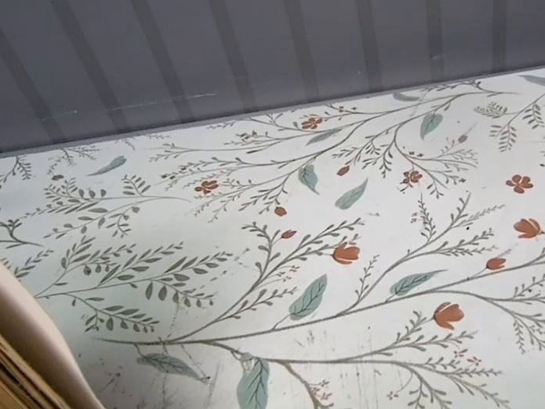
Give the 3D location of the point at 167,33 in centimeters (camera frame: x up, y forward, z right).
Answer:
(12.6, 47.2, -7.5)

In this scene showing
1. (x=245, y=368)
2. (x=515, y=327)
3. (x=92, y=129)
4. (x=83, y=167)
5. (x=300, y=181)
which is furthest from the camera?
(x=92, y=129)

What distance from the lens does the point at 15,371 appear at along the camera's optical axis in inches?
7.87

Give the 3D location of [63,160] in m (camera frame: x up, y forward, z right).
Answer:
(0.030, 0.473, -0.150)

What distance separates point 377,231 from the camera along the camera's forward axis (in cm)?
31.1

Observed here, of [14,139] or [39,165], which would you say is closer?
[39,165]

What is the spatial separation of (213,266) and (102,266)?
0.07m

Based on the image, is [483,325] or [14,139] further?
[14,139]

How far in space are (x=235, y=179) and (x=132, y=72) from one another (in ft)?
0.53

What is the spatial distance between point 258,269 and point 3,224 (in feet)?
0.65

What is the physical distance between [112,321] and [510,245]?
8.70 inches

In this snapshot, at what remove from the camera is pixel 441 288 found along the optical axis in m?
0.26

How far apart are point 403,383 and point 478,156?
17.2 centimetres

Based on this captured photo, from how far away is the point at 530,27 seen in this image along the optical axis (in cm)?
42.6

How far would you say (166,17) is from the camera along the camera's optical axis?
46.6 cm

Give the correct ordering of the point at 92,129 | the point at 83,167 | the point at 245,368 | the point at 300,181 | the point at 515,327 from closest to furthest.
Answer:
the point at 515,327 → the point at 245,368 → the point at 300,181 → the point at 83,167 → the point at 92,129

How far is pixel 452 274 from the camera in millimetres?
268

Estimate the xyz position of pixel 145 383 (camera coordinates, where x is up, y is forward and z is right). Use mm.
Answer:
(-82, 277, -56)

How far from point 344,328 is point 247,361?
0.05 metres

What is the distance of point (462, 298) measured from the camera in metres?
0.25

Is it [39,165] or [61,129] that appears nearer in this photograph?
[39,165]

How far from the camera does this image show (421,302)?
26.0 cm

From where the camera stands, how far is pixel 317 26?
45.3 cm
